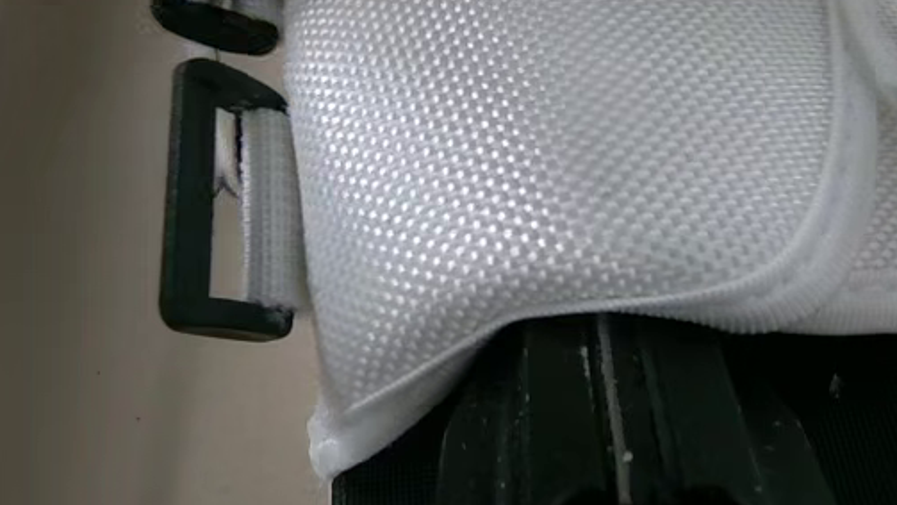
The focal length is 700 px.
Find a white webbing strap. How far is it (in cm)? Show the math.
Position in the image: (270, 213)
Opposite edges: (266, 109), (276, 305)
Span in the image = √((276 − 266)² + (305 − 109)²) = 196 px
True span ≈ 2.4 cm
Depth = focal length × true span ÷ span in the image = 700 × 2.4 ÷ 196 = 8.6 cm
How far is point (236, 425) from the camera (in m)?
0.131
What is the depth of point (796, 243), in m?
0.063
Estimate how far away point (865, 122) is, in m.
0.071
